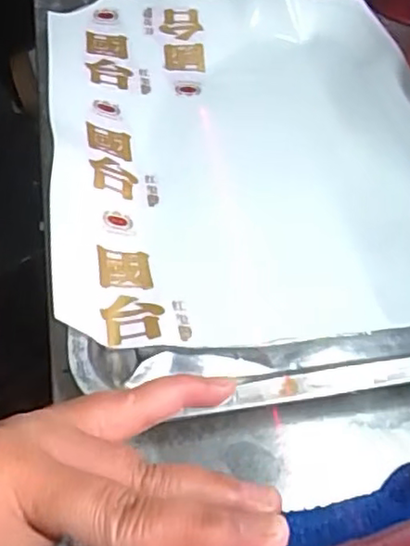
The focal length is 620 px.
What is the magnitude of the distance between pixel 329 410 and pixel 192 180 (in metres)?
0.167

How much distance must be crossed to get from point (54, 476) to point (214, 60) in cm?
35.3

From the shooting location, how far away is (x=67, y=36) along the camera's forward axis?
0.441 m

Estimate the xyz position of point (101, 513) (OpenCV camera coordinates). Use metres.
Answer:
(-0.030, 0.070, 0.198)

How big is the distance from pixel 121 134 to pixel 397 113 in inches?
7.73

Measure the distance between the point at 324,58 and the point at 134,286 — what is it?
251 mm

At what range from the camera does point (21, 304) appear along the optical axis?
55.1 cm

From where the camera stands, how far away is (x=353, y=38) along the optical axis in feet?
1.560

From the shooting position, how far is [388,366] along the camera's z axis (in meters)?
0.310

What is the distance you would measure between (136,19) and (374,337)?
309 millimetres

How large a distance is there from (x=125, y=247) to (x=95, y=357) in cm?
7.3

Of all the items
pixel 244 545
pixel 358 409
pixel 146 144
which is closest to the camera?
pixel 244 545

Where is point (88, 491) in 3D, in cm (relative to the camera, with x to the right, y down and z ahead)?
(-3.5, 6.6, 20.3)

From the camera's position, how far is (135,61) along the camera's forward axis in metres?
0.454

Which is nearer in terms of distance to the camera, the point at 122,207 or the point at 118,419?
the point at 118,419

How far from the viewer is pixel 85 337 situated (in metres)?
0.308

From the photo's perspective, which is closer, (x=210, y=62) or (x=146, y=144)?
(x=146, y=144)

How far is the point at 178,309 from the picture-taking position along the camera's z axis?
0.339m

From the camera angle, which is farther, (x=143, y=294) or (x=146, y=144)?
(x=146, y=144)

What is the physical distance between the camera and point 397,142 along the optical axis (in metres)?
0.415

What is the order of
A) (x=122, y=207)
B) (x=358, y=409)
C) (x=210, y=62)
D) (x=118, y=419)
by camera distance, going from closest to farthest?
(x=118, y=419), (x=358, y=409), (x=122, y=207), (x=210, y=62)

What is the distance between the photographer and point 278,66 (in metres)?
0.470

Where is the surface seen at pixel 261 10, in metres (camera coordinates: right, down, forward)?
(0.046, -0.216, 0.489)
